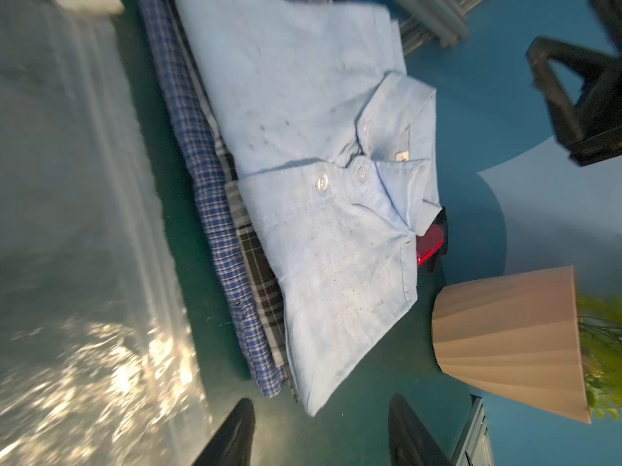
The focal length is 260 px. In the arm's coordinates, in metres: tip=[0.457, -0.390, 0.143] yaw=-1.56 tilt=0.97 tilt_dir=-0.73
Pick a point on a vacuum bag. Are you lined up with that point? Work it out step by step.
Vacuum bag: pixel (74, 382)
Going straight down, the gripper lands at: (198, 338)
Offset right in the picture: about -0.061 m
Offset up in the picture: about -0.013 m
Picture right, in the arm's axes = (cos(yaw), sin(yaw)) = (cos(-1.56), sin(-1.56)) = (0.011, -1.000)
Picture up, in the arm's axes = (-sin(yaw), cos(yaw)) = (1.000, 0.011)
Move = offset right * picture right + offset up * picture up = -0.061 * (0.011, -1.000) + (-0.013) * (1.000, 0.011) = (-0.014, 0.061) m
Goal = tip + move = (0.457, -0.390) + (-0.014, 0.061) = (0.443, -0.329) m
Distance to move = sqrt((-0.014)^2 + 0.061^2) = 0.063 m
Lined up (within 0.02 m)? 0.063 >= 0.02, so no
